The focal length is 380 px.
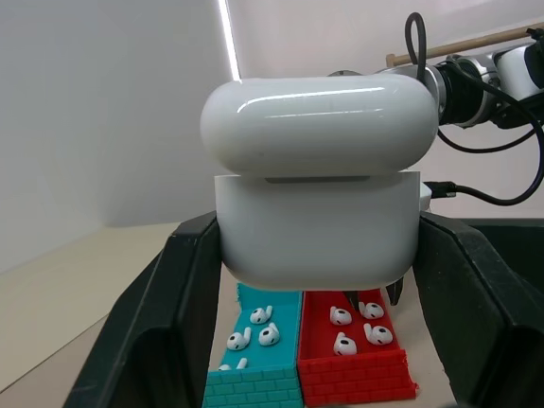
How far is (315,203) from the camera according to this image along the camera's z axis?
86 mm

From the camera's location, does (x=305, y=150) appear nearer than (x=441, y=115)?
Yes

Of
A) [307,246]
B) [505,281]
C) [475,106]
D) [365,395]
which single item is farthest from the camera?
[475,106]

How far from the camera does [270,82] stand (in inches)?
2.98

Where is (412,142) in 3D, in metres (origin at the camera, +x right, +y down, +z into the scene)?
(0.028, -0.012, 0.074)

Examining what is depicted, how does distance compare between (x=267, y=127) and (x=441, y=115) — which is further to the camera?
(x=441, y=115)

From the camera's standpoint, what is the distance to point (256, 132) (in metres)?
0.072

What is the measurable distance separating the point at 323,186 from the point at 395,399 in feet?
0.676

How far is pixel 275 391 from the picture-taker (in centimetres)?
24.2

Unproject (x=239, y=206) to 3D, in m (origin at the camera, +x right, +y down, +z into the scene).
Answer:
(-0.008, 0.001, 0.088)

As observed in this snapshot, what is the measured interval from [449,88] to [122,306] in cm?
34.4

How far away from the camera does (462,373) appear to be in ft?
0.224

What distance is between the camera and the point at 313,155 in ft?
0.245

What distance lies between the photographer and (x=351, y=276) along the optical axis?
3.49 inches

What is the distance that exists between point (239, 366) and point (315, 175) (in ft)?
0.805

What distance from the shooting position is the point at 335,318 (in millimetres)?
319

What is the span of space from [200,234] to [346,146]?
3.6 cm

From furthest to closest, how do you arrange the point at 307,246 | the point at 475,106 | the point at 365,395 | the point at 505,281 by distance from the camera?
1. the point at 475,106
2. the point at 365,395
3. the point at 307,246
4. the point at 505,281

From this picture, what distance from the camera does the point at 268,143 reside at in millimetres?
73

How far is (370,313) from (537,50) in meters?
0.265

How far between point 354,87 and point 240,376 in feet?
0.726

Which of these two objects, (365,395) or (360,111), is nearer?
(360,111)

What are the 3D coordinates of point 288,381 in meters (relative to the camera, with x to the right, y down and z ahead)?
(0.010, 0.116, 0.239)
